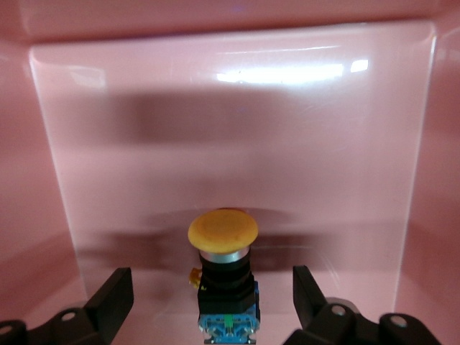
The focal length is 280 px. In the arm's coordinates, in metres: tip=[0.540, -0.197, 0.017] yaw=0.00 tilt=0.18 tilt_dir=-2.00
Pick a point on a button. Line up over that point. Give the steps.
Button: at (223, 249)
Spot straight below the gripper: (213, 274)
Error right in the image: about 0.008 m
Error up in the image: about 0.024 m
Image right, in the arm's axes = (cos(yaw), sin(yaw)) = (cos(0.00), sin(0.00)) = (1.000, 0.000)
Image up, in the arm's axes = (-sin(yaw), cos(yaw)) = (0.000, 1.000)
Move = error right * image right + error up * image up = 0.008 * (1.000, 0.000) + 0.024 * (0.000, 1.000) = (0.008, 0.024) m
New position = tip + move = (0.540, -0.197) + (0.008, 0.024) = (0.548, -0.173) m
Distance to move = sqrt(0.008^2 + 0.024^2) = 0.025 m
Lined up before the move (within 0.02 m)? 0.025 >= 0.02, so no
